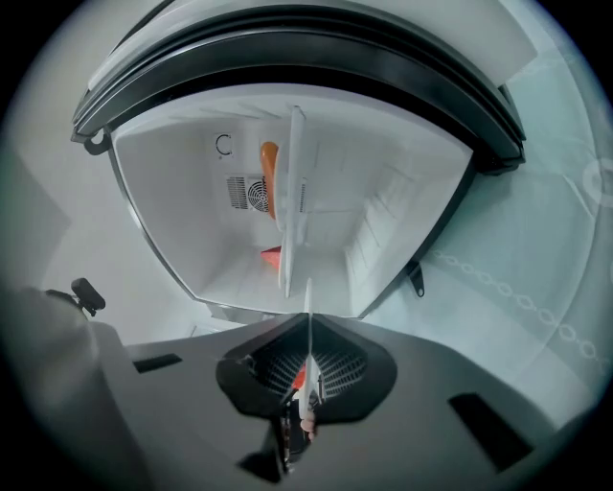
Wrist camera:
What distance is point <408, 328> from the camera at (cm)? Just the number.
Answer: 20.1
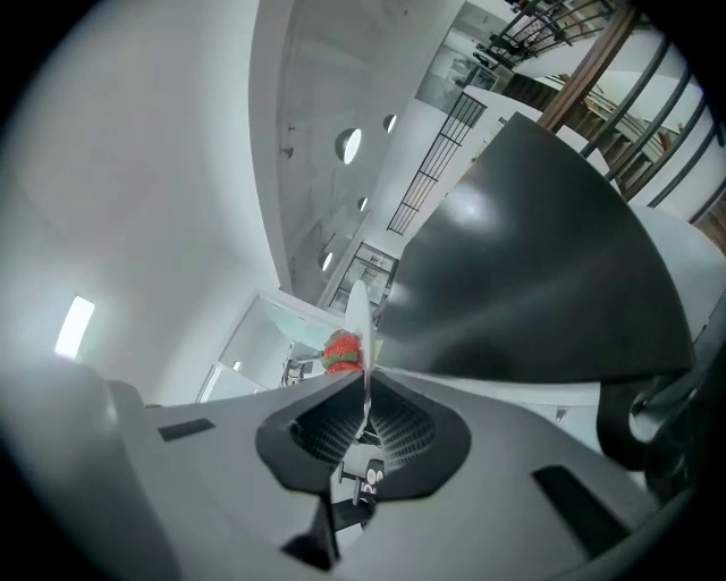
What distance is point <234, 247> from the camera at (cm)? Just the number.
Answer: 163.4
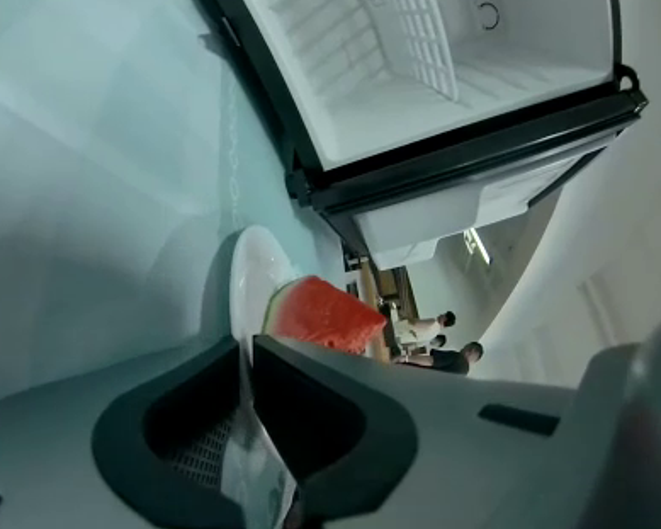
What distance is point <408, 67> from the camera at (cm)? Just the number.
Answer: 34.4
